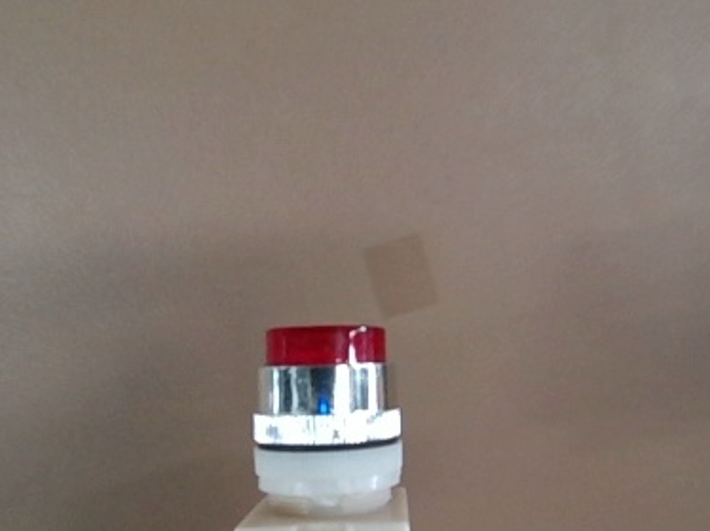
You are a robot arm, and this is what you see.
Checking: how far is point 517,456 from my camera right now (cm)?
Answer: 30.0
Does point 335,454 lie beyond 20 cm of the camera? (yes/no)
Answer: no
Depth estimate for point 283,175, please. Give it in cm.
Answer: 29.1
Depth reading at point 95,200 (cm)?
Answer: 29.7
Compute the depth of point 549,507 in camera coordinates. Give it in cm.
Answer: 30.1
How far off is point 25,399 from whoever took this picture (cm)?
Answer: 31.0
